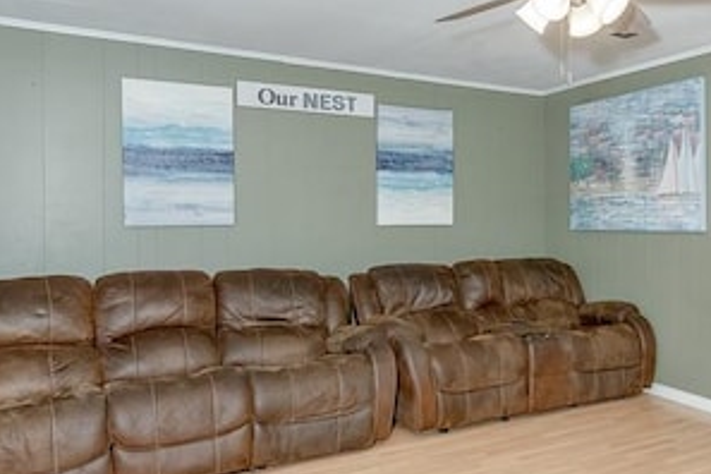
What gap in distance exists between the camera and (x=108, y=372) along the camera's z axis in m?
3.75

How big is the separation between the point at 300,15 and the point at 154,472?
2.57m

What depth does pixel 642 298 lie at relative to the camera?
15.5 ft

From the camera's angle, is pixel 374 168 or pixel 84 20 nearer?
pixel 84 20

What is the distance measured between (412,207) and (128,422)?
2727 mm

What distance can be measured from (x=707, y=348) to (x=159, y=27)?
13.7 feet

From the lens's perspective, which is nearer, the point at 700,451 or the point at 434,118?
the point at 700,451

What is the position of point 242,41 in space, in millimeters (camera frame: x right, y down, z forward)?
(-698, -1305, 4592)

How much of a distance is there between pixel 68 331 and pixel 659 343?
3869mm

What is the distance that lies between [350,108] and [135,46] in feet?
4.88

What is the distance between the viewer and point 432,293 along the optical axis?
485 cm

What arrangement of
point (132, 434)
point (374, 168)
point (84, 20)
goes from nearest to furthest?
1. point (132, 434)
2. point (84, 20)
3. point (374, 168)

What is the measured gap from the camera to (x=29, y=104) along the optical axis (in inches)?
174

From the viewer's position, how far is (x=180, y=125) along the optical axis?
470cm

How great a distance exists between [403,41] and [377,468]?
2676 mm

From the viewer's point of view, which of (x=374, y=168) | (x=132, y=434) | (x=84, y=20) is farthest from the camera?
(x=374, y=168)

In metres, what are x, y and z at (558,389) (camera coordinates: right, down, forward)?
(1.41, 1.05, 4.27)

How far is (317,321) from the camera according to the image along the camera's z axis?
443 cm

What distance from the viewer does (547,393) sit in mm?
4240

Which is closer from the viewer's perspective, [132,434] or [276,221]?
[132,434]

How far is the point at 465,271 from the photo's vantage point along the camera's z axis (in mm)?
5097

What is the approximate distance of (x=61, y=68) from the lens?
447 cm

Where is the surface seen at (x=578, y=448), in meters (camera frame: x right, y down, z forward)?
(1.32, 1.25, 3.63)
